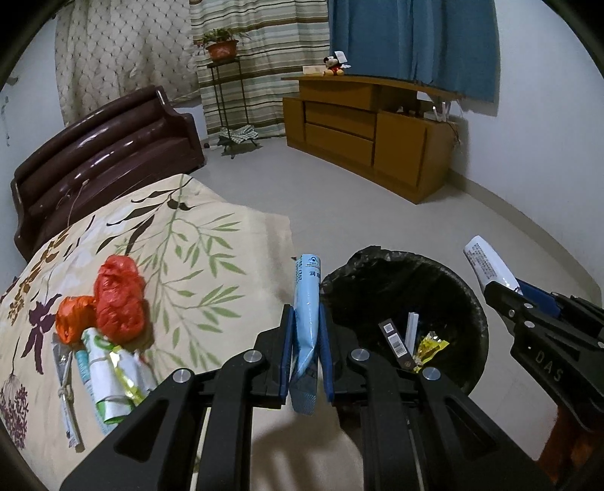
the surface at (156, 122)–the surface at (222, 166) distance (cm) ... 95.9
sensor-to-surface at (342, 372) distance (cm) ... 7.2
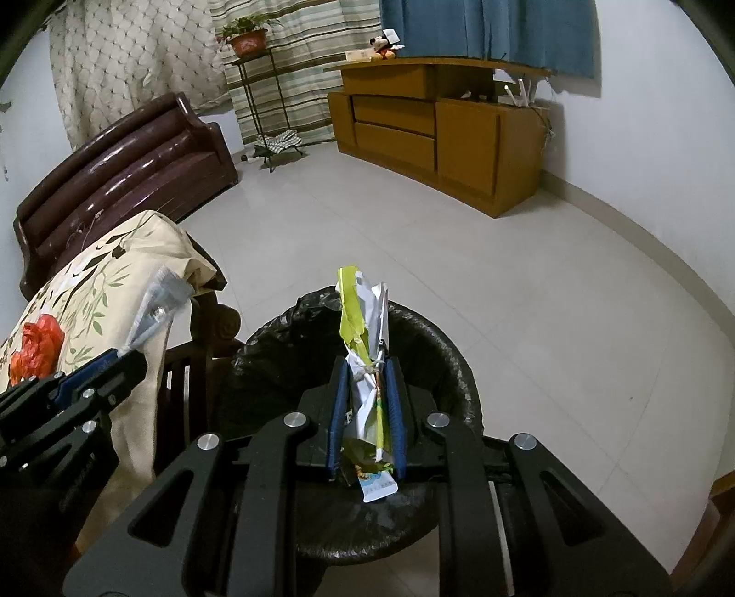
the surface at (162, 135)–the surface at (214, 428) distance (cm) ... 254.7
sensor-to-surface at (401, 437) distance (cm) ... 7.0
